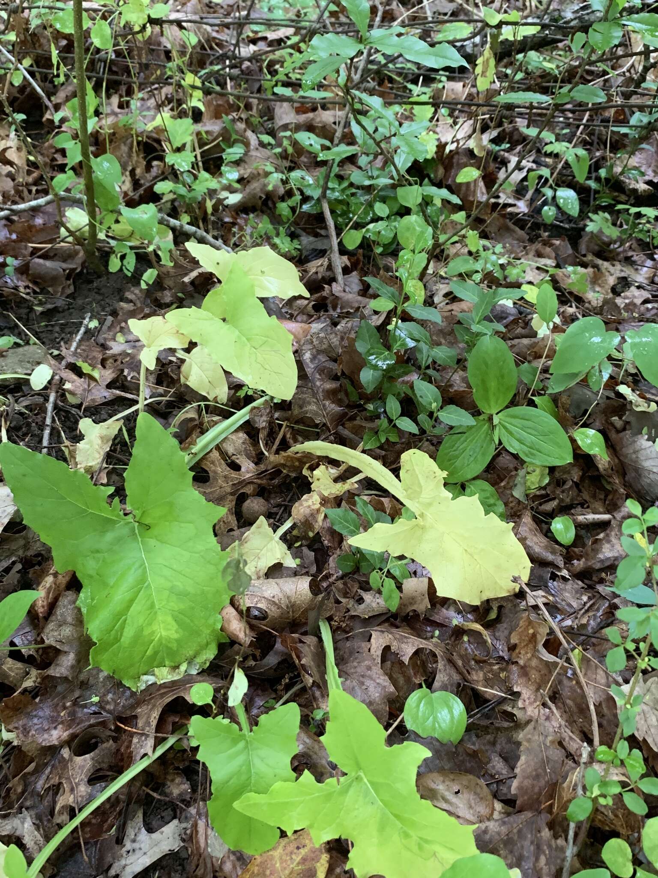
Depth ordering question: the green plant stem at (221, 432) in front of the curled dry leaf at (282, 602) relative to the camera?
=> no
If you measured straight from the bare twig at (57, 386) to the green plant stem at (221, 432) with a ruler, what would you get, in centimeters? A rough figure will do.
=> approximately 18 centimeters
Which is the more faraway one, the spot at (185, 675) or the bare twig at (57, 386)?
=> the bare twig at (57, 386)
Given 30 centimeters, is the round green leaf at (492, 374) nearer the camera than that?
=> no
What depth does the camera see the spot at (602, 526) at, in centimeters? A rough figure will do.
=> approximately 55 centimeters
